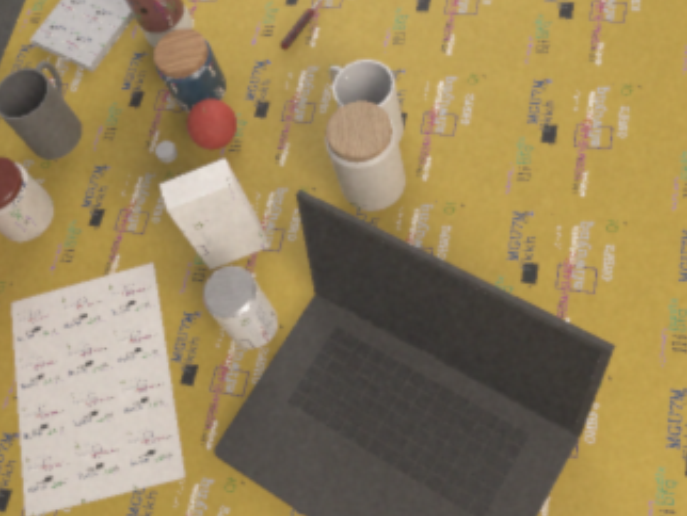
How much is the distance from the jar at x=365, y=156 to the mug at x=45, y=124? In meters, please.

The distance is about 0.48 m.

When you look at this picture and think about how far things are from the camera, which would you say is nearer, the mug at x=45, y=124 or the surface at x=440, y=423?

The nearer one is the surface at x=440, y=423.

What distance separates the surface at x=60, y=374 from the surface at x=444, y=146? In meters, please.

The distance is about 0.59 m.

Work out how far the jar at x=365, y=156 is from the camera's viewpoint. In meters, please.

Its depth is about 1.12 m.

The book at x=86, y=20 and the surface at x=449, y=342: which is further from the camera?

That's the book at x=86, y=20.

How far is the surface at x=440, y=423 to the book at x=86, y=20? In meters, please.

~0.84 m

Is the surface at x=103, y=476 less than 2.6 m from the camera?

yes

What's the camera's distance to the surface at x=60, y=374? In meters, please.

Roughly 1.23 m.

